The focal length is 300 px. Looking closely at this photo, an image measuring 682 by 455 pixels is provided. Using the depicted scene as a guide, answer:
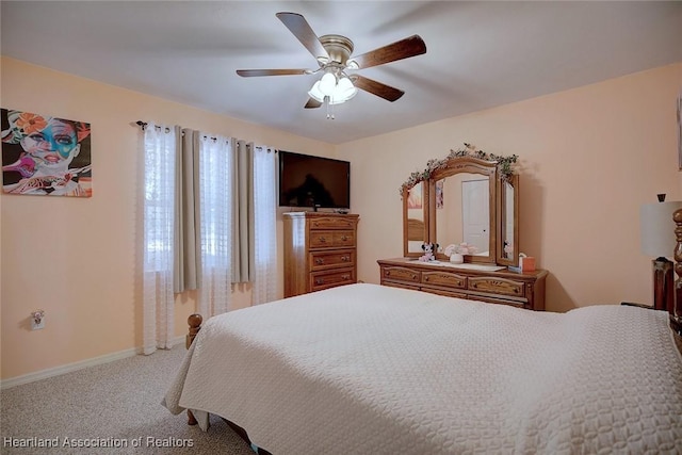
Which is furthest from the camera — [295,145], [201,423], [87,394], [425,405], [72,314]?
[295,145]

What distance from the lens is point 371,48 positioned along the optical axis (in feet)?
6.89

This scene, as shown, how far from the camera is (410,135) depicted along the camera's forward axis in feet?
12.6

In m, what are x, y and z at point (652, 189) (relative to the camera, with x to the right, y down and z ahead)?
(2.44, -0.30, 2.38)

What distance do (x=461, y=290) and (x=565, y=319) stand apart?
1.35 meters

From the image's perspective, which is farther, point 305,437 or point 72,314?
point 72,314

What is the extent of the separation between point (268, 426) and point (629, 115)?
3.37 metres

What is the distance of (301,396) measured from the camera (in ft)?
3.73

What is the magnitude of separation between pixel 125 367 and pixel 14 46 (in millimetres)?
2552

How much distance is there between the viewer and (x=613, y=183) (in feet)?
8.34

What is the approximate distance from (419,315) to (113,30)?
2.57m

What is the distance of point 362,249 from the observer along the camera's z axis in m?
4.41

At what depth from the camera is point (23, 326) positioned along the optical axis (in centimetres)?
238

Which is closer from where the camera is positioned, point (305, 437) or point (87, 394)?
point (305, 437)

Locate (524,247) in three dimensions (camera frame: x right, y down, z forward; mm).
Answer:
(1819, 200, 3014)

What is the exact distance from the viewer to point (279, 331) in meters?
1.50

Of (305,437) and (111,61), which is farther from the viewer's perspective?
(111,61)

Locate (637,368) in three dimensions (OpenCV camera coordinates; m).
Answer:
(0.86, 0.41, 0.89)

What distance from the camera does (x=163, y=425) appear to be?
1.86 metres

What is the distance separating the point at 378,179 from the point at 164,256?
273cm

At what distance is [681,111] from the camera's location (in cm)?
207

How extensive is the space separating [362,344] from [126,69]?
275cm

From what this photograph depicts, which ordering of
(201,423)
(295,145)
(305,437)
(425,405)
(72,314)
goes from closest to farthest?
(425,405), (305,437), (201,423), (72,314), (295,145)
